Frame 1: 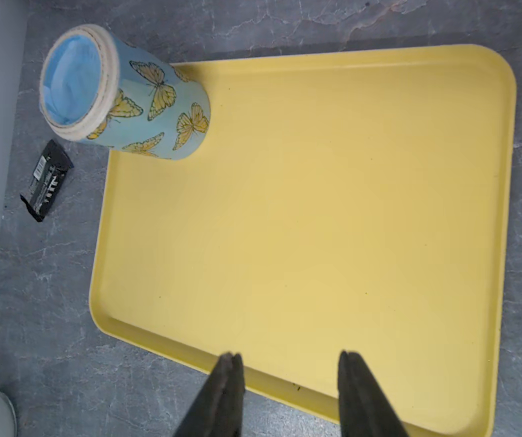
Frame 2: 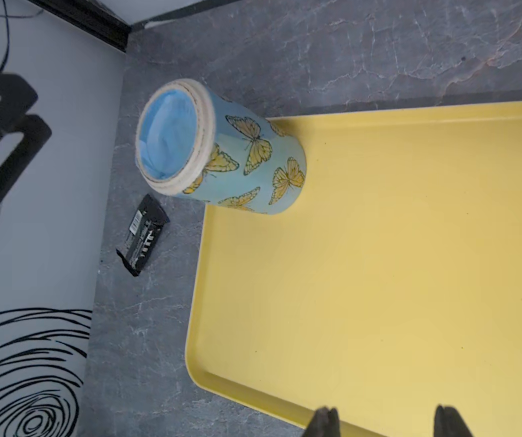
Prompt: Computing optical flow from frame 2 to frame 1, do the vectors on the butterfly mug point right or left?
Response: left

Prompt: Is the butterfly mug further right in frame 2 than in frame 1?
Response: yes

